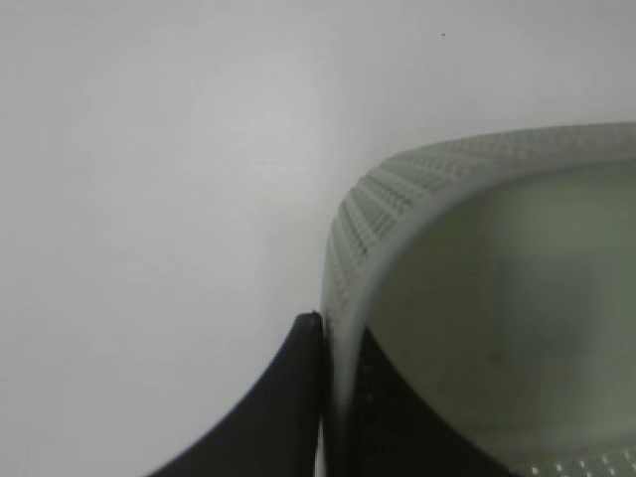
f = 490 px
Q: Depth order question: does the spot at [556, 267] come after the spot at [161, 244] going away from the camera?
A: no
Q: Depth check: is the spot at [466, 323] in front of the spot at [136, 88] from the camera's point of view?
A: yes
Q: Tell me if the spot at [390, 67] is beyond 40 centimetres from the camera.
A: no
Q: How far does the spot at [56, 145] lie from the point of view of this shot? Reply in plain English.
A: The depth of the spot at [56, 145] is 26.0 centimetres.
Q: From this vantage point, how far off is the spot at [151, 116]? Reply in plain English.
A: The camera's distance to the spot at [151, 116] comes out to 25.8 centimetres.
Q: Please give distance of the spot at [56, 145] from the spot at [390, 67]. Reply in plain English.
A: Going straight from the spot at [56, 145] to the spot at [390, 67] covers 18.1 centimetres.
